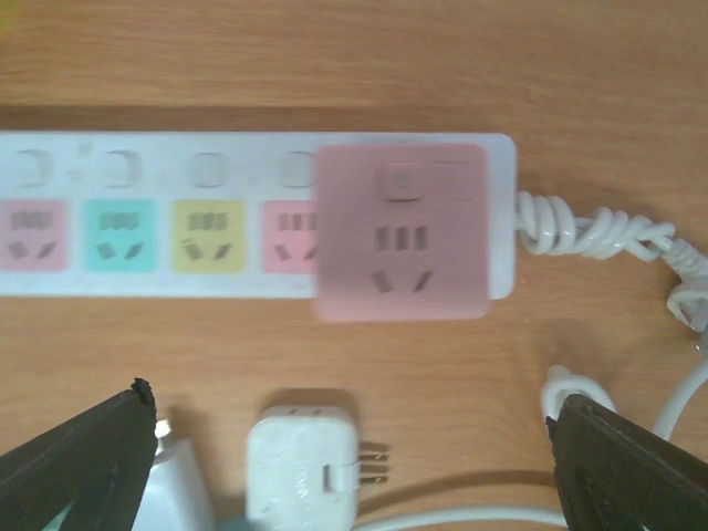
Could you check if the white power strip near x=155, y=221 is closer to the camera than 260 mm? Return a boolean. true
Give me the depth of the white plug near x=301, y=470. about 220 mm
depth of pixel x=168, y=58 about 230 mm
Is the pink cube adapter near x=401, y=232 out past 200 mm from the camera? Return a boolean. false
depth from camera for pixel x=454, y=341 about 234 mm
